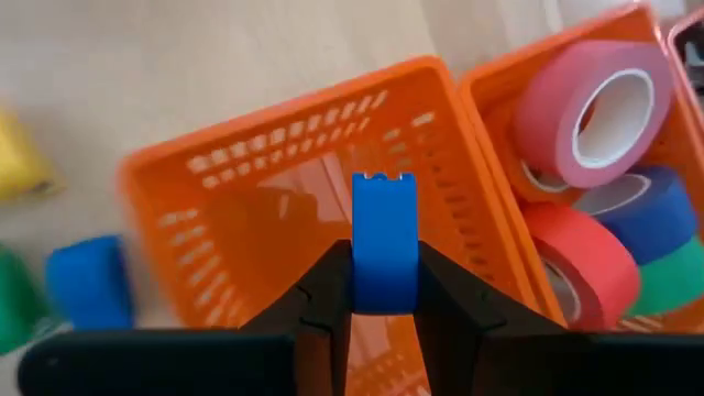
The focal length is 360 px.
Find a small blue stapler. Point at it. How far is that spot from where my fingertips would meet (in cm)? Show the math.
Where the fingertips would meet: pixel (384, 259), depth ≈ 10.9 cm
Small blue stapler: pixel (384, 221), depth ≈ 9.4 cm
Ahead = object depth - fingertip depth = 9.4 - 10.9 = -1.5 cm
Right of the fingertips ≈ -0.2 cm
Down from the fingertips ≈ -1.2 cm
Total distance = √(ahead² + right² + down²) = √((-1.5)² + (-0.2)² + (-1.2)²) = 1.9 cm
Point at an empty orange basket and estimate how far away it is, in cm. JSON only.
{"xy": [232, 182], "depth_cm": 15.5}
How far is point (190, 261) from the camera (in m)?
0.123
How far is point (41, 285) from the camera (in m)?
0.138
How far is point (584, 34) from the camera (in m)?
0.152
